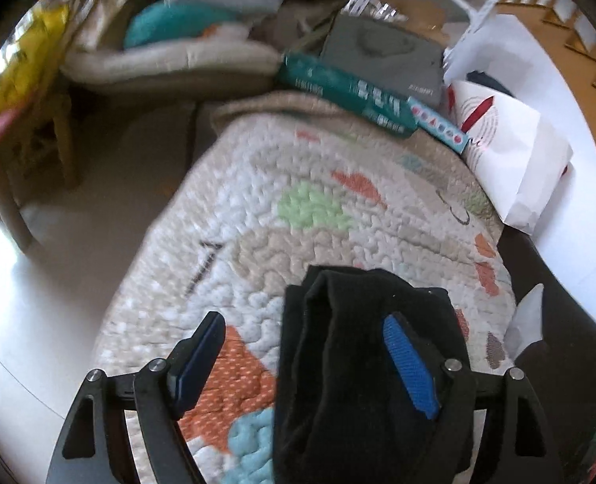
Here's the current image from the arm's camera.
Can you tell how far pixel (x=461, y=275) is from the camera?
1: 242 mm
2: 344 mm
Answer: 2
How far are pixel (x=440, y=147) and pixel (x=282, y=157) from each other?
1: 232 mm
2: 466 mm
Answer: 2
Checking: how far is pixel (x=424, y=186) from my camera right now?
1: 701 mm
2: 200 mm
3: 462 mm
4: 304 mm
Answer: 3
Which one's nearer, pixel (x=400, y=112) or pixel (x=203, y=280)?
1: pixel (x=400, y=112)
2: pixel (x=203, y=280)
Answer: 2
